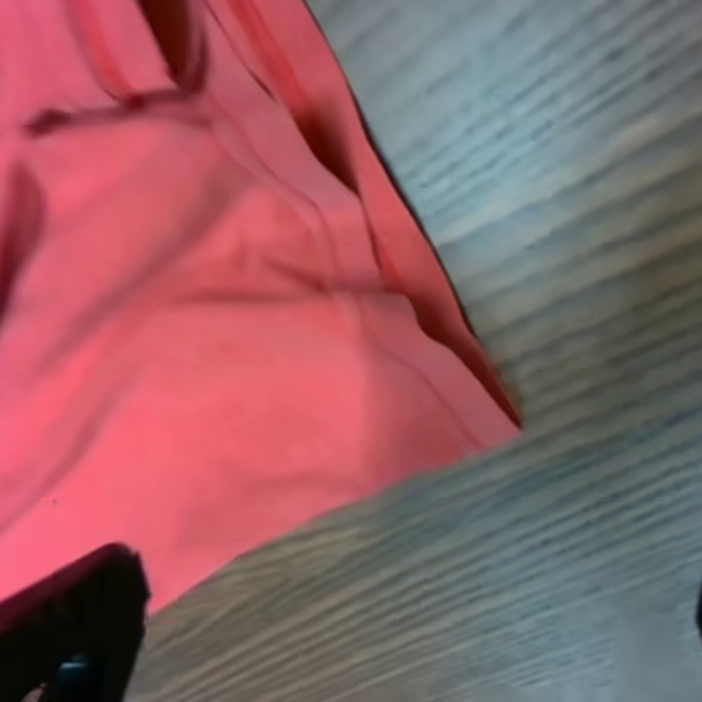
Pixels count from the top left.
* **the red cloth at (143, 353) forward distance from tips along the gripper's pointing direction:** 11.2 centimetres
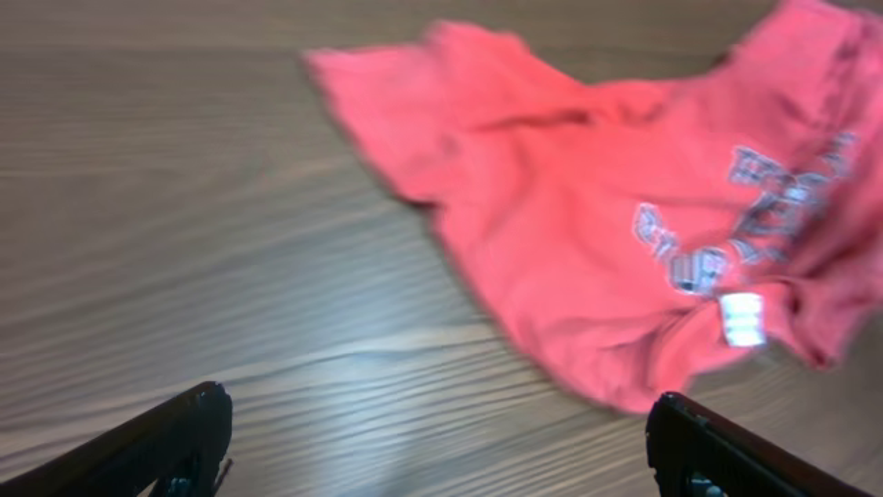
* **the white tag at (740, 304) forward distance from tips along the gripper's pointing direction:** 18.9 centimetres
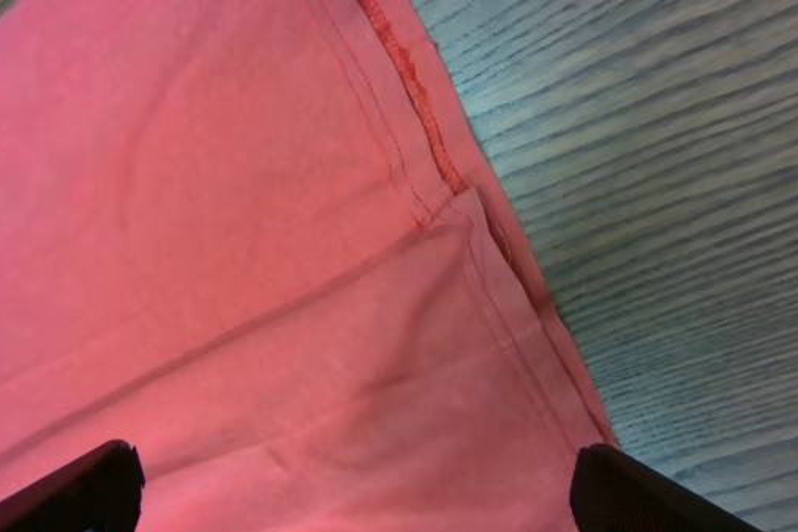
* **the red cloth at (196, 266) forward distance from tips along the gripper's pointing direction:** 15.6 centimetres
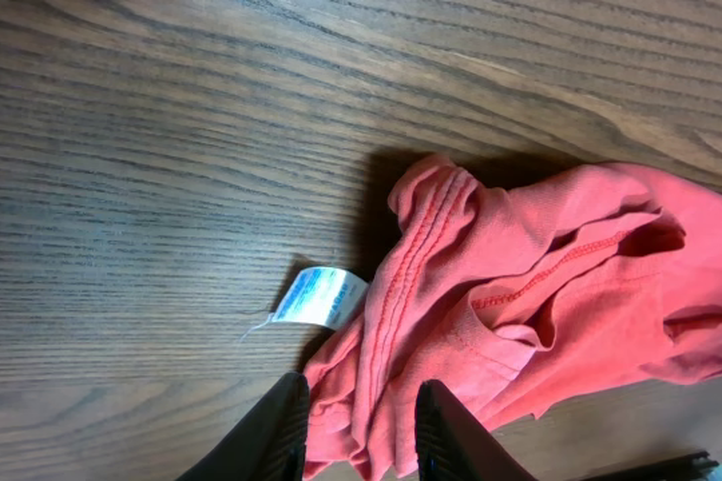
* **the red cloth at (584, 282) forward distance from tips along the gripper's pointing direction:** 10.6 centimetres
